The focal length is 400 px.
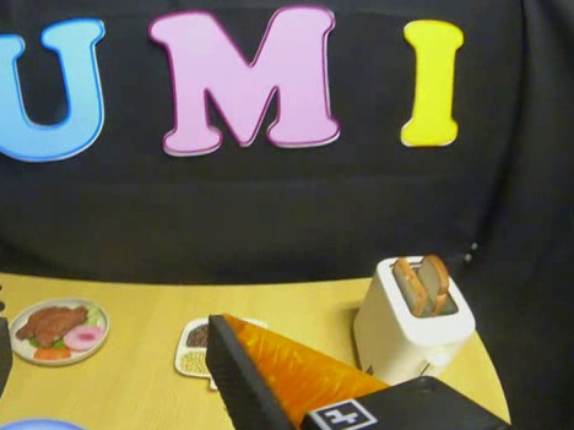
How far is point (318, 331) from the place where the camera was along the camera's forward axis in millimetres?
733

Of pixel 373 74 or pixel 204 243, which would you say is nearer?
pixel 373 74

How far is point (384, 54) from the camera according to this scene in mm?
716

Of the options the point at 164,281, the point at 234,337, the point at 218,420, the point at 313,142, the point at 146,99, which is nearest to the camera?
the point at 234,337

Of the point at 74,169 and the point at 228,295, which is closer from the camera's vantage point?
the point at 74,169

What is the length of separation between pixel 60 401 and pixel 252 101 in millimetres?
677

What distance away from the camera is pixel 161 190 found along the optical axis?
29.87 inches

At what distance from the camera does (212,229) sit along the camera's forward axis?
2.690ft

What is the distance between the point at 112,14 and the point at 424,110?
2.124 feet

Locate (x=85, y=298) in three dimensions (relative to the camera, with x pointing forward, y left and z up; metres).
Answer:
(0.779, 0.420, -0.220)

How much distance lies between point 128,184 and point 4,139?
284 millimetres

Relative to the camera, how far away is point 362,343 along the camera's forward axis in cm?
64.7

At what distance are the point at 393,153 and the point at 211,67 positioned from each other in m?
0.412

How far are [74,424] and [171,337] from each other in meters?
0.275

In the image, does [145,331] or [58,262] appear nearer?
[145,331]

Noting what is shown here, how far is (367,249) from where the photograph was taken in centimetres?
90.8

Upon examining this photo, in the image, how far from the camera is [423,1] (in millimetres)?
684

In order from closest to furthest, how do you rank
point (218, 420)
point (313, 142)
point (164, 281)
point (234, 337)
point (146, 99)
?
point (234, 337)
point (218, 420)
point (146, 99)
point (313, 142)
point (164, 281)

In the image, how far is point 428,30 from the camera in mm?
708

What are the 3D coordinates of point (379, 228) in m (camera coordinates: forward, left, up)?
(0.888, -0.211, -0.037)

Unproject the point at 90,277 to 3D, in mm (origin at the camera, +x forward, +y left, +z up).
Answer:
(835, 438, -175)

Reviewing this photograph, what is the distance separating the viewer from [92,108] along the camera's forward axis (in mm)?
654

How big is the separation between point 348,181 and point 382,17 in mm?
373
